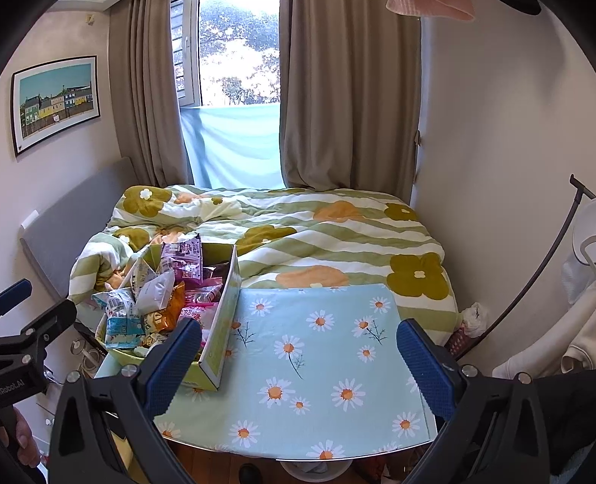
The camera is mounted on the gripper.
The estimated depth of point (370,413) from the camera is 32 centimeters.
Comparing point (202,107) and point (454,262), the smaller distance from the camera belongs to point (454,262).
Point (357,235) and point (332,293) differ in depth, and the closer of them is point (332,293).
From point (438,193) to point (332,293) it is 104 centimeters.
